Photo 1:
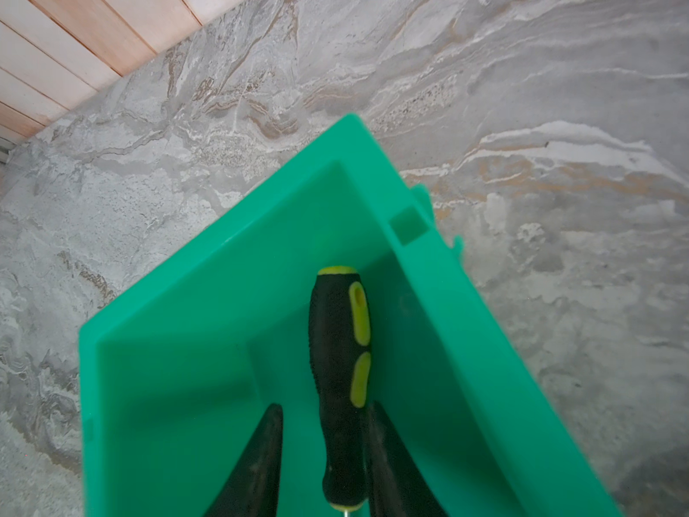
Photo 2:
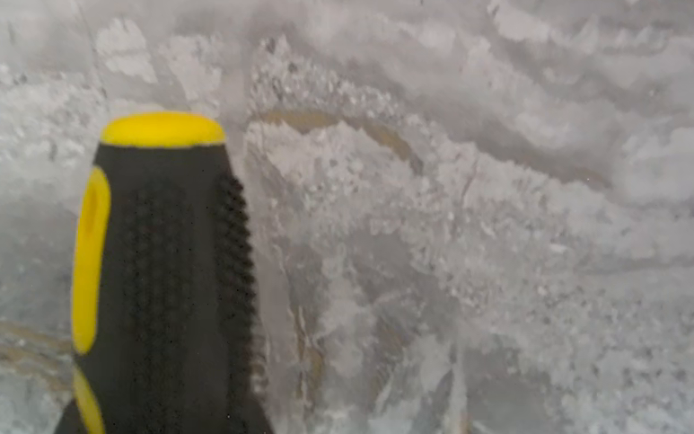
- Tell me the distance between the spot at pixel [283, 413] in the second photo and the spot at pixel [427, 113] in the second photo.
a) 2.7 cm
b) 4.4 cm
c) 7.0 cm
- c
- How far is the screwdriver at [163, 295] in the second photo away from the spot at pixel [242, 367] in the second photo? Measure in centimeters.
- 1.4 cm
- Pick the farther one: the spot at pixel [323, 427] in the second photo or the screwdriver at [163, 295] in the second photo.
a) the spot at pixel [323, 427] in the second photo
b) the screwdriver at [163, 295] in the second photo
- a
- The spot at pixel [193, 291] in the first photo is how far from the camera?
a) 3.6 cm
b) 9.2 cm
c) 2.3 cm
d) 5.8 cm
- b
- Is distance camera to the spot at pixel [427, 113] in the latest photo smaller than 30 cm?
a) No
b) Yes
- b
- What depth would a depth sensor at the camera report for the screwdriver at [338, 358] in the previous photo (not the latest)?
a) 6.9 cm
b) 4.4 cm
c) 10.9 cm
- c
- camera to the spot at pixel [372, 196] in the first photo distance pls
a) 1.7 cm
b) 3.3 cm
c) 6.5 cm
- c
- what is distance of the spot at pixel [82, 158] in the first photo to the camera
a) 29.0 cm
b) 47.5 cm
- a
